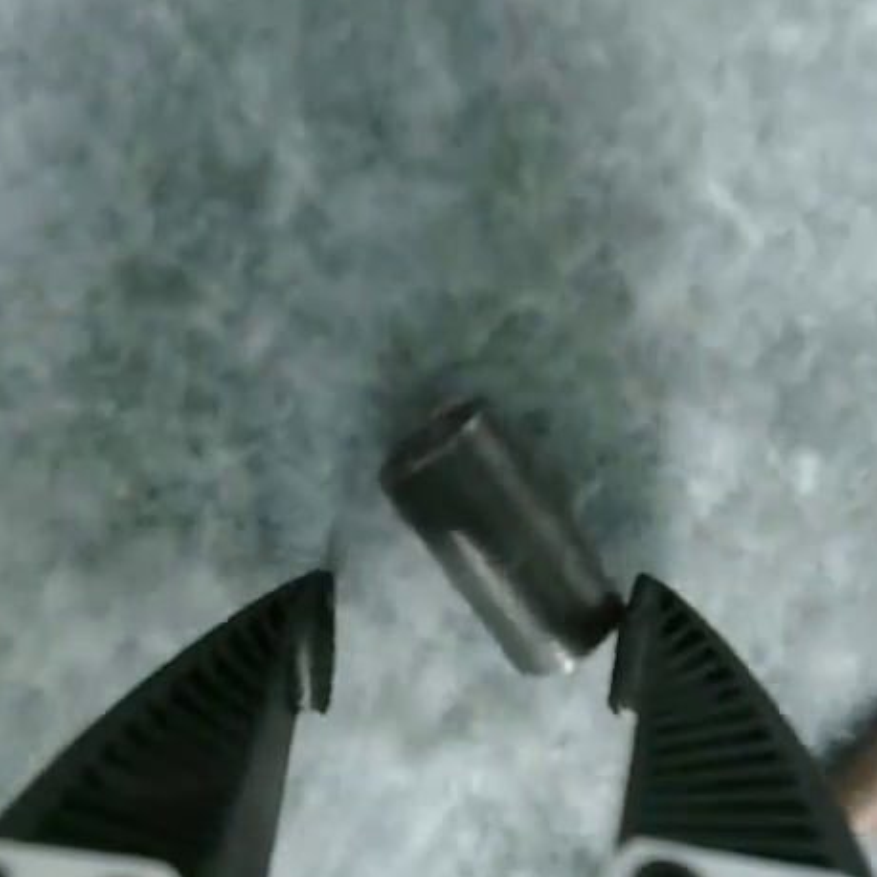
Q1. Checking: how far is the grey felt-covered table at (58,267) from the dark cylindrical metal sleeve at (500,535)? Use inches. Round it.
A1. 3 inches.

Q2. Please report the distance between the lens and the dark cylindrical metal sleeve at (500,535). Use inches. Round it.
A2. 4 inches.

